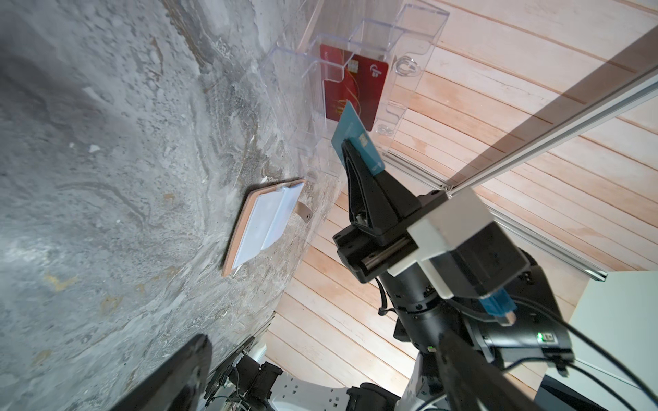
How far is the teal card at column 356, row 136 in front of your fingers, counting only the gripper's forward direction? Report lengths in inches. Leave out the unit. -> 5.4
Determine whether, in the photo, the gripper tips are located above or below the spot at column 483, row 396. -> Above.
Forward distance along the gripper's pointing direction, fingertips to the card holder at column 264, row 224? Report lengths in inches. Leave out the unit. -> 7.3
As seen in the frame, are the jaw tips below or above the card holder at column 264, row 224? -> Below.
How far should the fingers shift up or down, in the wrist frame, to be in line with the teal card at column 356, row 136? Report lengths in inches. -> up: 2.1
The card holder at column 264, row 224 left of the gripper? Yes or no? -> Yes.
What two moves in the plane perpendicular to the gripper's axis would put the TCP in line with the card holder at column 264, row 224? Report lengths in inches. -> left: 2.9 / down: 2.2
